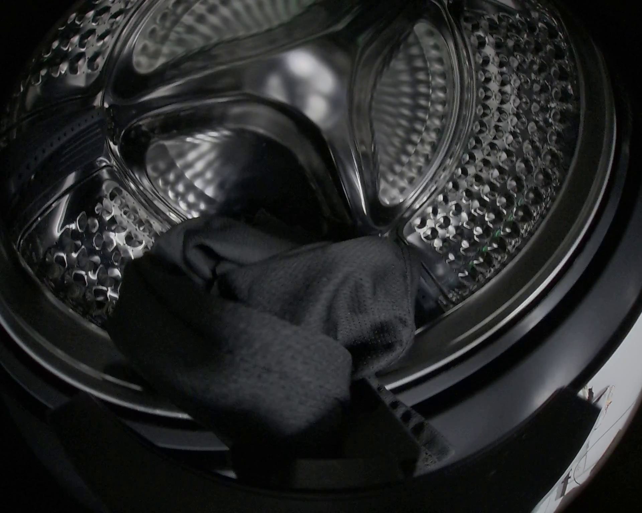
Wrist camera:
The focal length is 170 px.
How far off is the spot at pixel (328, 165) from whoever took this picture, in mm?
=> 193 millimetres
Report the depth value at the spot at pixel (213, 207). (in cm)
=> 21.4 centimetres
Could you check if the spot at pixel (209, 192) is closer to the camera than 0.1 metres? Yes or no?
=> no
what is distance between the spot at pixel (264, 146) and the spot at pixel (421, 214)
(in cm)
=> 26.1 centimetres
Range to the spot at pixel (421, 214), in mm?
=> 268 millimetres
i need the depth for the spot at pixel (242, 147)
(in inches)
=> 6.5 inches
